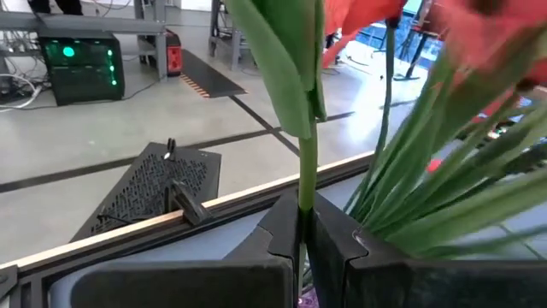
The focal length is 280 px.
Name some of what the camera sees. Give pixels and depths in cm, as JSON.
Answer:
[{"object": "red tulip stem", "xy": [303, 120], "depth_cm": 8.4}]

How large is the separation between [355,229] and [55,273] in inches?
11.97

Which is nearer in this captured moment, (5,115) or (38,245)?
(38,245)

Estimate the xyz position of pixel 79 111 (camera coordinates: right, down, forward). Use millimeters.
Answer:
(-1564, -357, 2175)

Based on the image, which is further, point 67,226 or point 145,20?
point 145,20

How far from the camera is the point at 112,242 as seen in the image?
290 millimetres

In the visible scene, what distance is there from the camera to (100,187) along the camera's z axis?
1.563m

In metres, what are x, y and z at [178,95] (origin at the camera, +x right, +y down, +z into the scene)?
(-0.959, -0.600, 2.705)

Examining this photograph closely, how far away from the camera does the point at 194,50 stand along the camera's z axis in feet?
12.274

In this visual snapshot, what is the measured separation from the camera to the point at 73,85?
2232mm

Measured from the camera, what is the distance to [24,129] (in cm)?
188.1

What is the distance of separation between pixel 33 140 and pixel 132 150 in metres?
0.618

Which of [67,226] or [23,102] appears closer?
[67,226]

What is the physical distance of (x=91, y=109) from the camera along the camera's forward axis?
223.1cm

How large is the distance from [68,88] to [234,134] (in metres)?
1.393

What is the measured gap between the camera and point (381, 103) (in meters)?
3.485

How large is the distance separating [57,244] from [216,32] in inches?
125.16

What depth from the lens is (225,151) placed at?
204.2 cm
